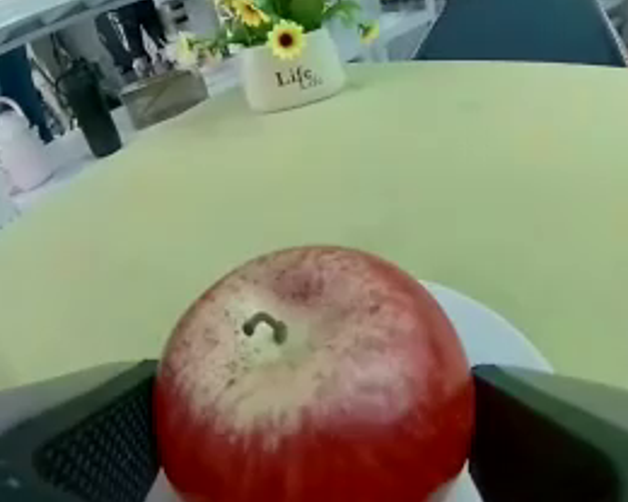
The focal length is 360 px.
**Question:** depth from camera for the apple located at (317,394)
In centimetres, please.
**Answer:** 6.2

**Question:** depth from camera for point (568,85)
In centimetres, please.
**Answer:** 30.1

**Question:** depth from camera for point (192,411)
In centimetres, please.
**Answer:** 6.6

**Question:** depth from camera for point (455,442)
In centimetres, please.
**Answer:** 6.8

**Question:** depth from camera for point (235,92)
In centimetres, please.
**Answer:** 50.9

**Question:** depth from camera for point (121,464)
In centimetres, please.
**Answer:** 7.1

